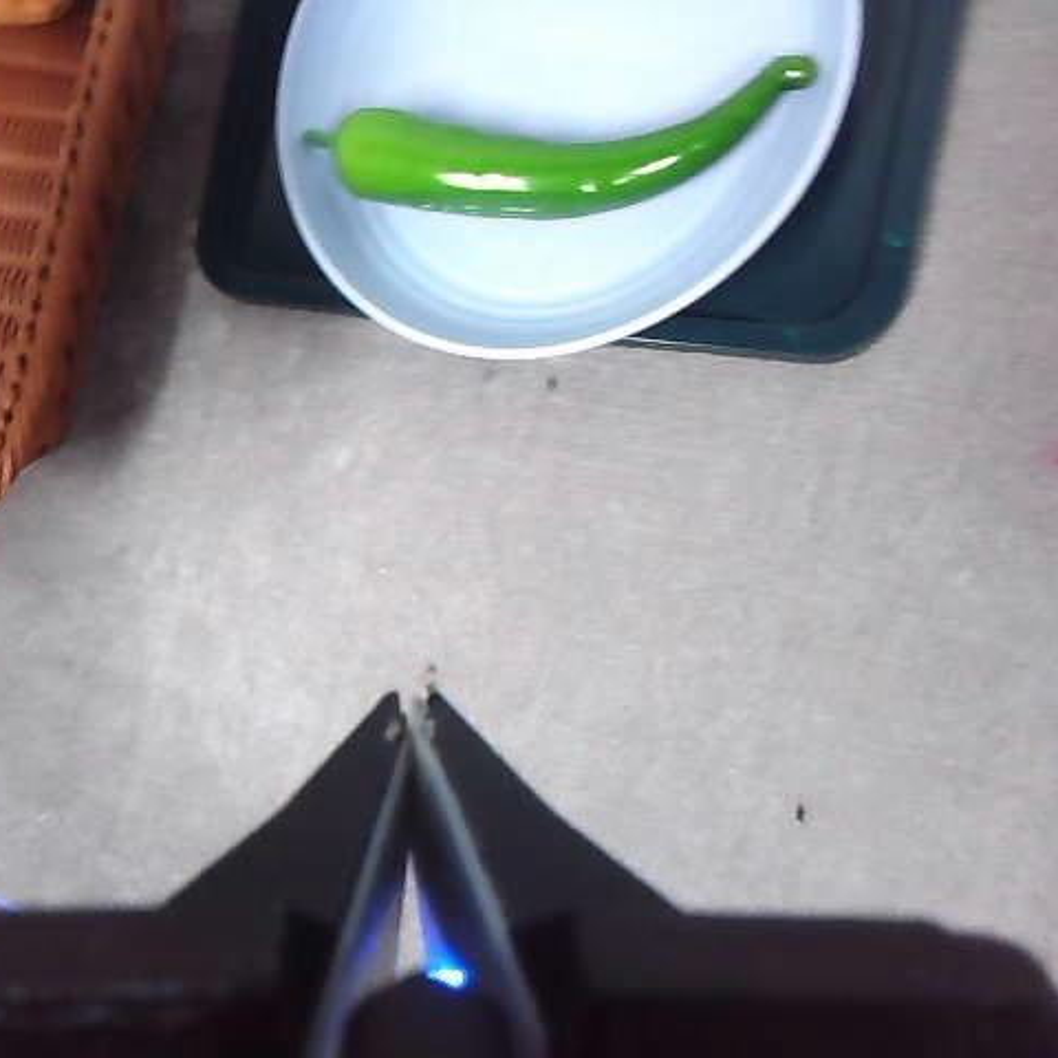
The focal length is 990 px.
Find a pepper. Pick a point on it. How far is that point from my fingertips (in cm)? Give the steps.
Where the fingertips would meet: at (411, 717), depth ≈ 13.4 cm
Pepper: at (402, 159), depth ≈ 34.6 cm
Forward = object depth - fingertip depth = 34.6 - 13.4 = 21.2 cm
Right of the fingertips ≈ -0.3 cm
Down from the fingertips ≈ -15.3 cm
Distance = √(forward² + right² + down²) = √(21.2² + (-0.3)² + (-15.3)²) = 26.1 cm
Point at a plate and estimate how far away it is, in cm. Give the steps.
Position in the image: (567, 71)
Opposite edges: (283, 179), (810, 179)
Size in the image = 810 - 283 = 527 px
Physical size ≈ 18.1 cm
Depth = focal length · physical size / size in the image = 990 · 18.1 / 527 = 34.0 cm
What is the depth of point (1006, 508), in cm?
30.5
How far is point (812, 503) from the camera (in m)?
0.33
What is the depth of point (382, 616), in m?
0.38
